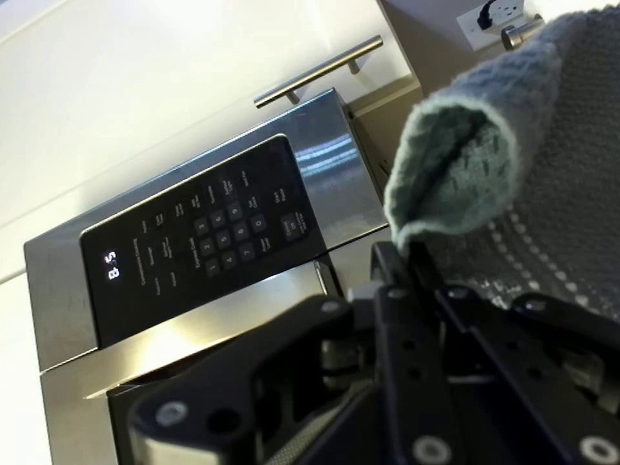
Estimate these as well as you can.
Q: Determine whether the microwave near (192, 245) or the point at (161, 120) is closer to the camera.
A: The microwave near (192, 245) is nearer.
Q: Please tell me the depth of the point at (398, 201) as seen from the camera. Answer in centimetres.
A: The point at (398, 201) sits about 14.7 centimetres away.
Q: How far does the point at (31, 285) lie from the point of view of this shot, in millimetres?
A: 513 millimetres, roughly.
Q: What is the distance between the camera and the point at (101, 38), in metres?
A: I'd say 0.656 metres.
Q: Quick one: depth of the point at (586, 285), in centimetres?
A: Somewhere near 14.9 centimetres.
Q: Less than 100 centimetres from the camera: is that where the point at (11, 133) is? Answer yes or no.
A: yes
